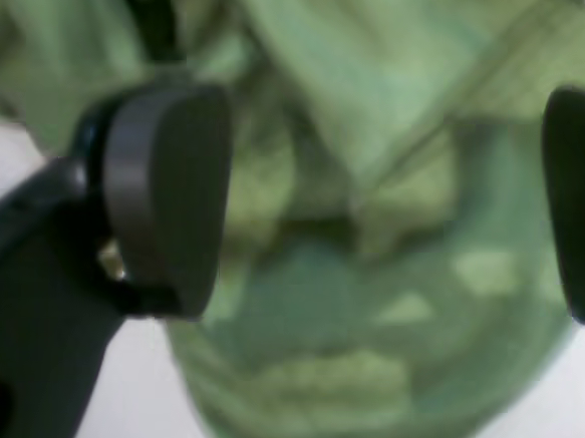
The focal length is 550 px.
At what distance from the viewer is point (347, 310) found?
0.216 m

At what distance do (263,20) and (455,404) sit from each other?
6.39 inches

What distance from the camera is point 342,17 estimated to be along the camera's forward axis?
142 millimetres

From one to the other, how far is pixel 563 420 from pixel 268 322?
0.126m

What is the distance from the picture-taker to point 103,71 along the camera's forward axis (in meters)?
0.159

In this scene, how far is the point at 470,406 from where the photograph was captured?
0.217 meters

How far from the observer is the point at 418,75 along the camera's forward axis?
145 mm

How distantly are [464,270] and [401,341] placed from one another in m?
0.037

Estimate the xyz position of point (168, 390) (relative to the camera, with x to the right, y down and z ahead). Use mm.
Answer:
(-54, 77, 272)

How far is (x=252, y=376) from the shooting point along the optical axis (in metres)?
0.232

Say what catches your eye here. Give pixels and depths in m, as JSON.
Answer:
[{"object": "t-shirt", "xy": [359, 5], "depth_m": 0.139}]

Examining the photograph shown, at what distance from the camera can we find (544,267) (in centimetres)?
19.3

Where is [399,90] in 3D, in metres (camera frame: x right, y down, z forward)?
(0.030, -0.035, 0.146)

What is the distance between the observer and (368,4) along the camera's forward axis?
13.9 centimetres
